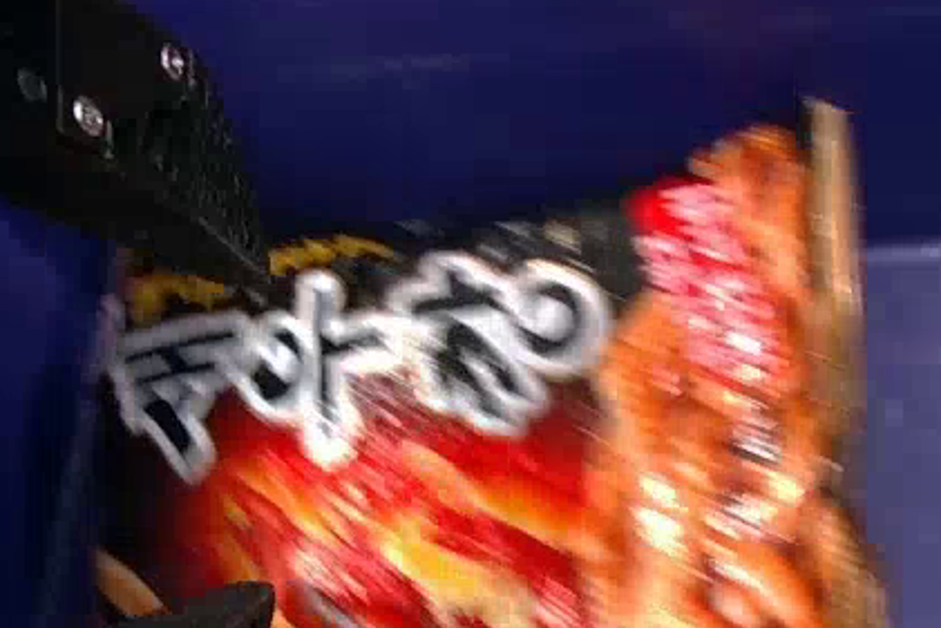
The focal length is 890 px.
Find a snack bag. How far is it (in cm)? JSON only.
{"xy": [519, 459], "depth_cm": 21.3}
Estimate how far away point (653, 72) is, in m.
0.207
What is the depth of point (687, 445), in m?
0.207
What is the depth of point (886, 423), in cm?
24.8
